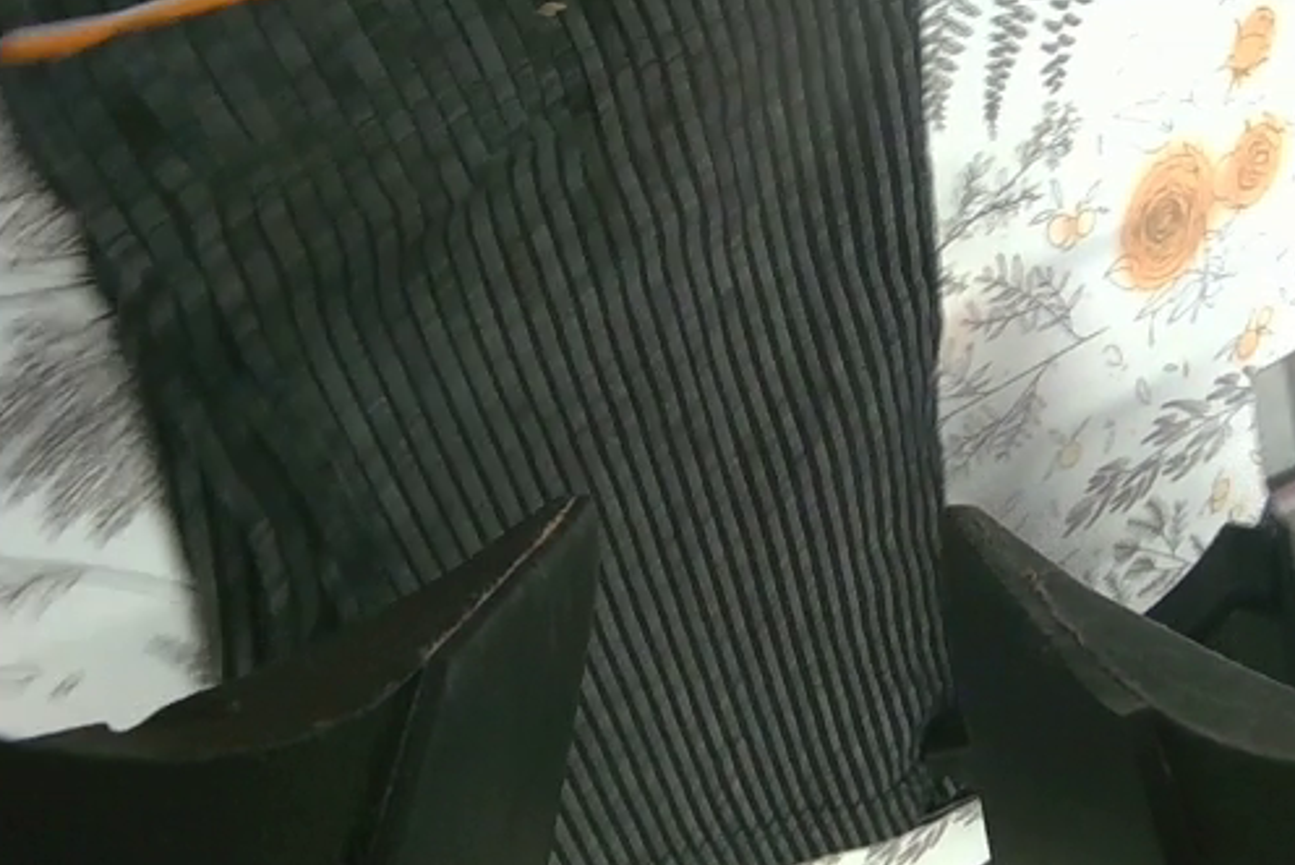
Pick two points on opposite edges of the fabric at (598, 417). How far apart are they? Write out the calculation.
True size ≈ 16.2 cm
Edges: (180, 534), (935, 324)
Apparent size = sqrt((935 - 180)^2 + (534 - 324)^2) = 784 px
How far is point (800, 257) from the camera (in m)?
0.220
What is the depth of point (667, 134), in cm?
19.3
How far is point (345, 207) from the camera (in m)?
0.168
